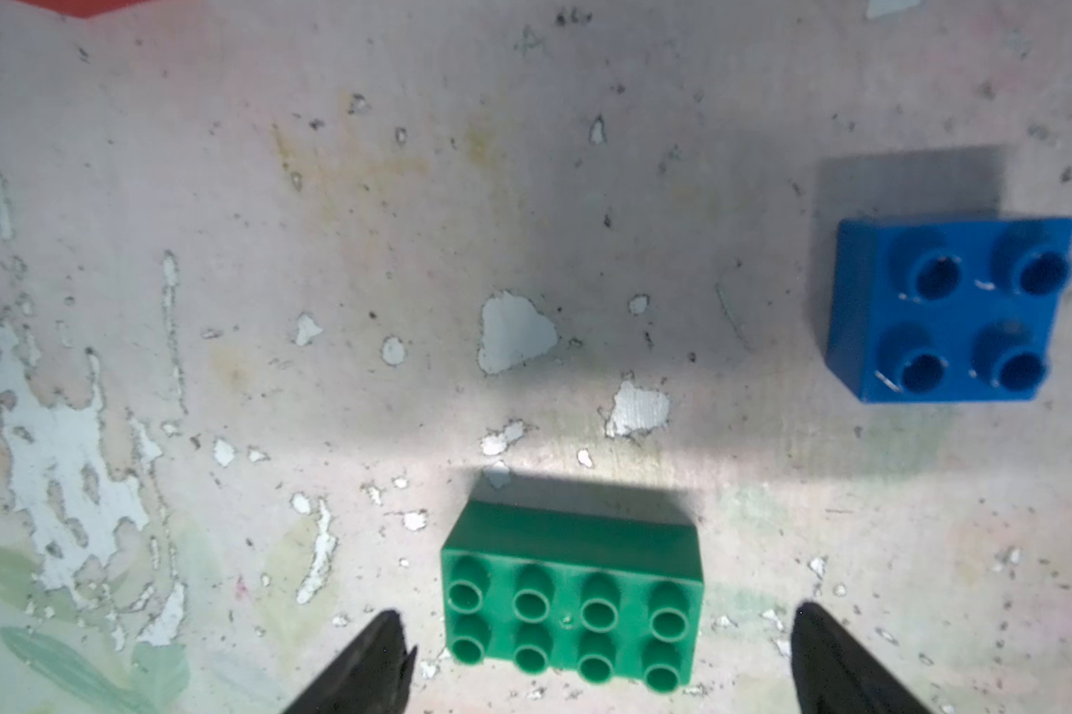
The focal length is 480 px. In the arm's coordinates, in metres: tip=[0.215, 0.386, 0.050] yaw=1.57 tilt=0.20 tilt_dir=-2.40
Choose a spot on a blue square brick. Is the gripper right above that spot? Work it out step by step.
Blue square brick: pixel (946, 308)
Where the gripper would land: (606, 533)
Error right in the picture: about 0.064 m
Error up in the picture: about 0.057 m
Picture right, in the arm's axes = (cos(yaw), sin(yaw)) = (cos(1.57), sin(1.57)) = (0.001, 1.000)
Picture up, in the arm's axes = (-sin(yaw), cos(yaw)) = (-1.000, 0.001)
Move = error right * picture right + error up * picture up = 0.064 * (0.001, 1.000) + 0.057 * (-1.000, 0.001) = (-0.057, 0.064) m
New position = tip + move = (0.215, 0.386) + (-0.057, 0.064) = (0.158, 0.450) m
Distance to move = sqrt((-0.057)^2 + 0.064^2) = 0.086 m
Lined up (within 0.02 m)? 0.086 >= 0.02, so no
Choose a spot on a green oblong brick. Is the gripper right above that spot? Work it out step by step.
Green oblong brick: pixel (572, 606)
Where the gripper would land: (606, 533)
Error right in the picture: about -0.007 m
Error up in the picture: about -0.016 m
Picture right, in the arm's axes = (cos(yaw), sin(yaw)) = (cos(1.57), sin(1.57)) = (0.001, 1.000)
Picture up, in the arm's axes = (-sin(yaw), cos(yaw)) = (-1.000, 0.001)
Move = error right * picture right + error up * picture up = -0.007 * (0.001, 1.000) + (-0.016) * (-1.000, 0.001) = (0.016, -0.007) m
New position = tip + move = (0.215, 0.386) + (0.016, -0.007) = (0.231, 0.379) m
Distance to move = sqrt(0.016^2 + (-0.007)^2) = 0.017 m
Lined up (within 0.02 m)? 0.017 < 0.02, so yes
